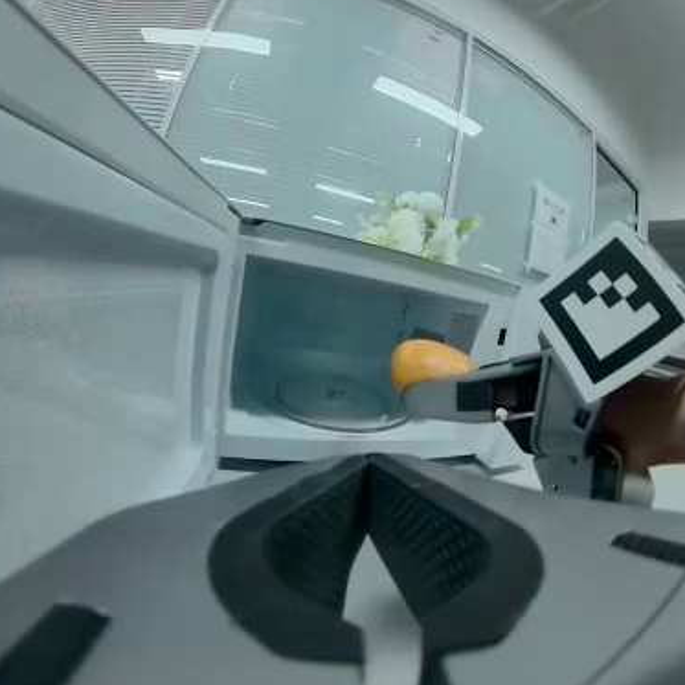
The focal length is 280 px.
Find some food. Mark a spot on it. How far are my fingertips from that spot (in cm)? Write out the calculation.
Where the fingertips would meet: at (382, 449), depth ~ 11.0 cm
Food: at (430, 362), depth ~ 22.0 cm
Forward = object depth - fingertip depth = 22.0 - 11.0 = 11.0 cm
Right of the fingertips ~ 4.7 cm
Down from the fingertips ~ -2.0 cm
Total distance = sqrt(forward**2 + right**2 + down**2) = sqrt(11.0**2 + 4.7**2 + (-2.0)**2) = 12.1 cm
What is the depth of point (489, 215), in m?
1.123
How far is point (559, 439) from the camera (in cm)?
11.8
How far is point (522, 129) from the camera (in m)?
1.128
